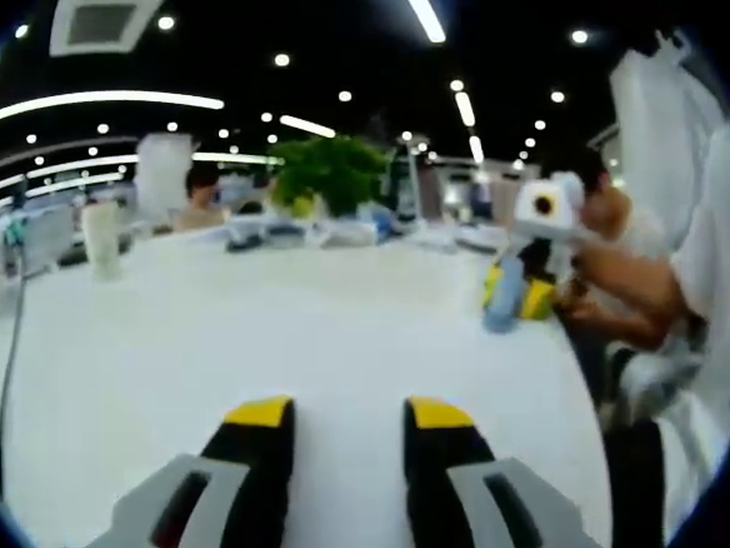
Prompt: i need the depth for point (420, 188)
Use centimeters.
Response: 66.1 cm

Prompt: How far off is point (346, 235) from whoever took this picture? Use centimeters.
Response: 55.9 cm

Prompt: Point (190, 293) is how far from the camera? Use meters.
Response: 0.271 m

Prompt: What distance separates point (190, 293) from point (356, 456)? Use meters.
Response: 0.277 m

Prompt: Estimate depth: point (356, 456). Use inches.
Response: 3.7 in

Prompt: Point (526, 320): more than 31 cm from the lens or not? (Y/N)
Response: N

